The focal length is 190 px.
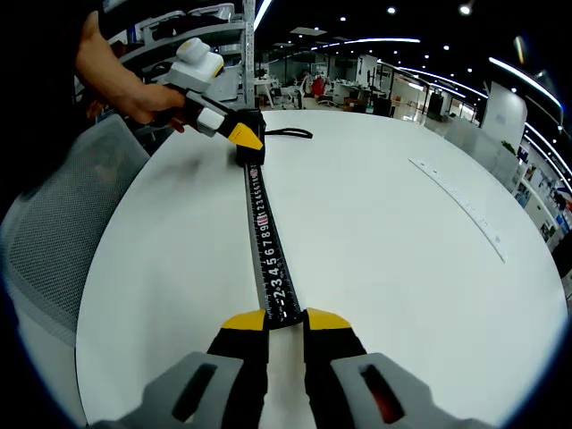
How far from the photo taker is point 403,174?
29.0 centimetres

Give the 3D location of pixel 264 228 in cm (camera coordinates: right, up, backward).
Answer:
(-2.3, -0.7, -17.5)

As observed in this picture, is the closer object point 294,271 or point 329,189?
point 294,271

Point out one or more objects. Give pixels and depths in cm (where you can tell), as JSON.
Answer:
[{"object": "blade", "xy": [265, 242], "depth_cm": 16.2}, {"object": "grey mesh chair", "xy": [63, 232]}]

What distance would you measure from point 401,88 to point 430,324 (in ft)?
20.371

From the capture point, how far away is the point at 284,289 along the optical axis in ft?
0.416

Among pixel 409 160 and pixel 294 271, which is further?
pixel 409 160

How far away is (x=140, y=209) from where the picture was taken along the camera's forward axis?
20.9cm

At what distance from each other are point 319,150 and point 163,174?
29.2 centimetres

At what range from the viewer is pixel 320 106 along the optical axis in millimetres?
3902

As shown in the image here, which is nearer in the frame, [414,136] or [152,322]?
[152,322]

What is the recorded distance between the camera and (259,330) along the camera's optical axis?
0.079m

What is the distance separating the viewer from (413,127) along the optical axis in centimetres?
64.1

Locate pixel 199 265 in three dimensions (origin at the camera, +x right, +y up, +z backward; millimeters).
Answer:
(-82, -41, -156)

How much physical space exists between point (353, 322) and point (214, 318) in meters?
0.105

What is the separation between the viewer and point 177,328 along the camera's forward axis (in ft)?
0.366

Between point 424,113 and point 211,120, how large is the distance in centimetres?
643.7

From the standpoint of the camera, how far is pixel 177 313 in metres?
0.121
